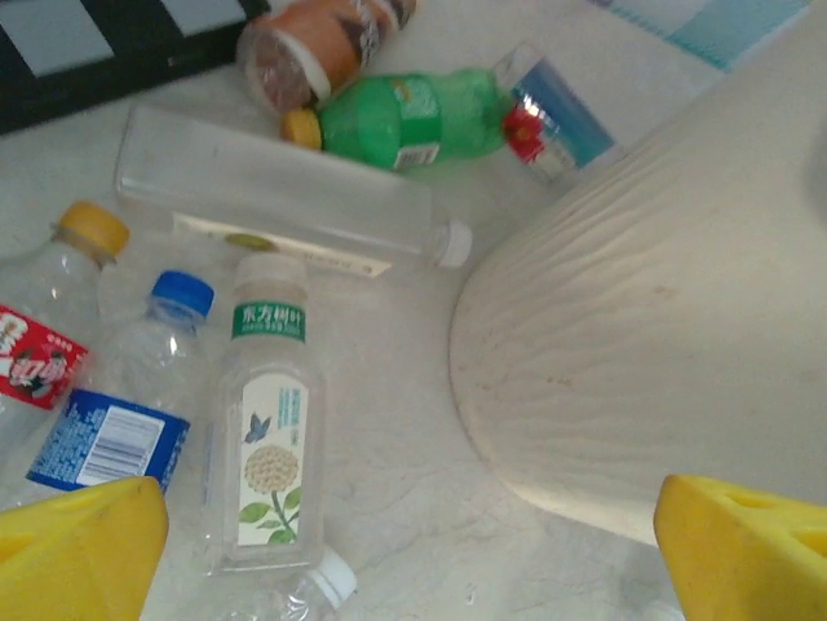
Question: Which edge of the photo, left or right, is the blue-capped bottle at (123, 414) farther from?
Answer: Right.

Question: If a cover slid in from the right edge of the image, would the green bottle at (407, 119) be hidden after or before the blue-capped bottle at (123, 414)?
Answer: Before.

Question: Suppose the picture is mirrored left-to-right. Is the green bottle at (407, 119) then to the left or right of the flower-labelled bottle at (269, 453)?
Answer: Left.

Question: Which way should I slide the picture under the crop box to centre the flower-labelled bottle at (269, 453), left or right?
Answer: Right.

